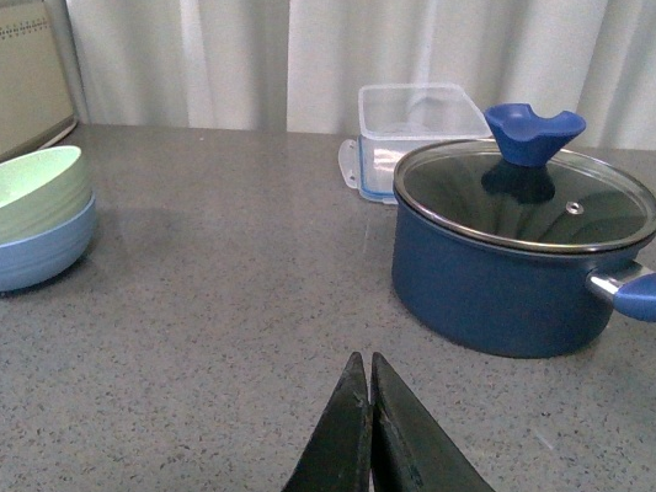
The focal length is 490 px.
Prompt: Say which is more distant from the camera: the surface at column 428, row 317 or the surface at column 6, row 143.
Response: surface at column 6, row 143

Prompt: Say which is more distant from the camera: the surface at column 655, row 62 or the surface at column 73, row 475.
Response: surface at column 655, row 62

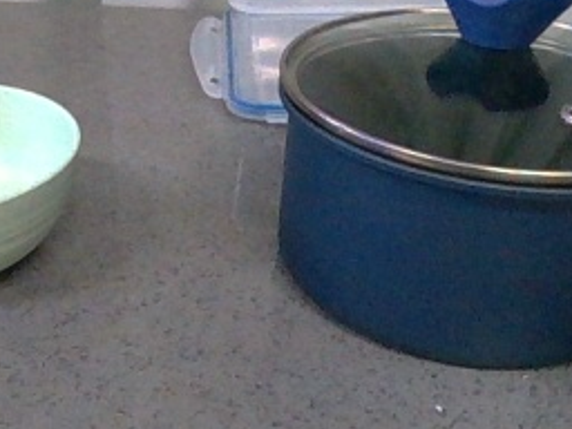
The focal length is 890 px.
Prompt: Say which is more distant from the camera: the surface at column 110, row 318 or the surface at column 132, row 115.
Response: surface at column 132, row 115

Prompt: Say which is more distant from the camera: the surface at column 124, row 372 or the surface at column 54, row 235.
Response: surface at column 54, row 235

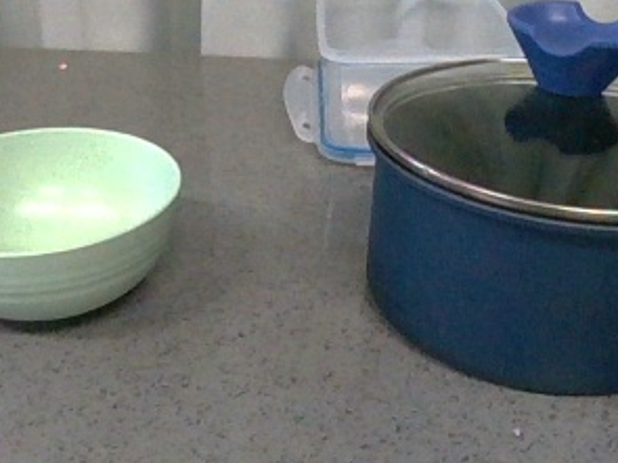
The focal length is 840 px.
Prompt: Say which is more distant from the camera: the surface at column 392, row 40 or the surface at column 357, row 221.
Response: surface at column 392, row 40

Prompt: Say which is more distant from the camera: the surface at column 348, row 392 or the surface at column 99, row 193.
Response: surface at column 99, row 193

